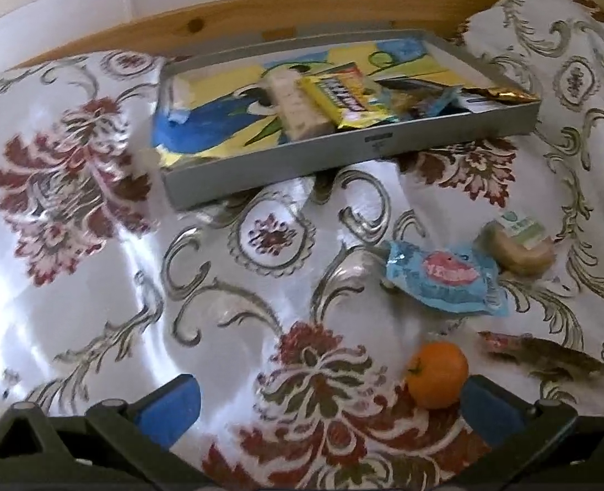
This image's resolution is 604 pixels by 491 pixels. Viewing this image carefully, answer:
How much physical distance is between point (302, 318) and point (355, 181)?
12.1 centimetres

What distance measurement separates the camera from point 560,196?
0.319m

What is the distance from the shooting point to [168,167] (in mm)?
289

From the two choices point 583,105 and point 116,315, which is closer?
point 116,315

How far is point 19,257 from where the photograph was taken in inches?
9.64

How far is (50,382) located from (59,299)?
0.062 metres

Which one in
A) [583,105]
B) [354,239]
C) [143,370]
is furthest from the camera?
[583,105]

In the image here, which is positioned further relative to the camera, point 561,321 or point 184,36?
point 184,36

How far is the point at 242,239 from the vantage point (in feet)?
0.962

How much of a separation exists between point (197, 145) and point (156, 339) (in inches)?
7.64

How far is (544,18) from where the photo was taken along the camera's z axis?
39.4 centimetres

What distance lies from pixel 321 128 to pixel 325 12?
0.920 ft

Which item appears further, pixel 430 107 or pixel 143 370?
pixel 430 107

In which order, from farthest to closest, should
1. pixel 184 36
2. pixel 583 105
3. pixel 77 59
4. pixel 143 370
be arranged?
pixel 184 36 > pixel 77 59 > pixel 583 105 > pixel 143 370

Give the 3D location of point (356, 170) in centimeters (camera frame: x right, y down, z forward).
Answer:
(4.3, -6.1, 32.7)

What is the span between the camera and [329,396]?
21.9 centimetres

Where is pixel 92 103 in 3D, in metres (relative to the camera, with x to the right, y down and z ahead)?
(-0.207, -0.142, 0.348)

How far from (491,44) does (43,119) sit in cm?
51.4

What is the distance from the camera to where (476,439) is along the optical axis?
17.3cm

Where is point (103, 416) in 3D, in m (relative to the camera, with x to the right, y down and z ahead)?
(-0.048, 0.039, 0.083)

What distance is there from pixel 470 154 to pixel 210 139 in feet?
0.781

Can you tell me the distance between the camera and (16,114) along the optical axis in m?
0.307

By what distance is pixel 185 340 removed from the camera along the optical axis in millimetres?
247
